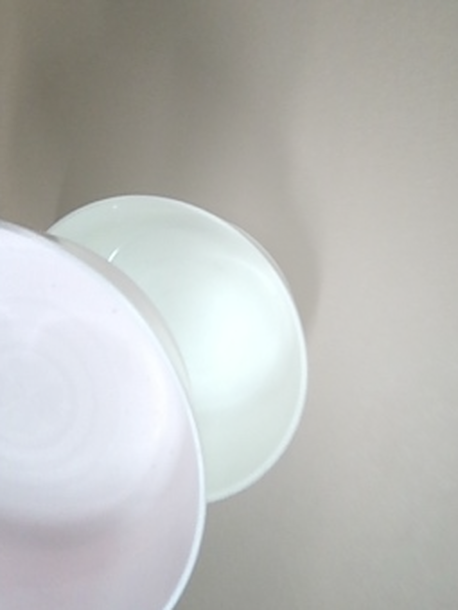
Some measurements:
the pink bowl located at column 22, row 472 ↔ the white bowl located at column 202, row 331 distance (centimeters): 10.8
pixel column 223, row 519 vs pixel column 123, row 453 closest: pixel column 123, row 453
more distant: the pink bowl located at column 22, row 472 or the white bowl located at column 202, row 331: white bowl
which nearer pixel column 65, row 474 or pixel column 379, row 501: pixel column 65, row 474
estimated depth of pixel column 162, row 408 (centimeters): 18.4
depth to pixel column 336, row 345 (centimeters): 28.0
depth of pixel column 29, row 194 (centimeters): 29.8
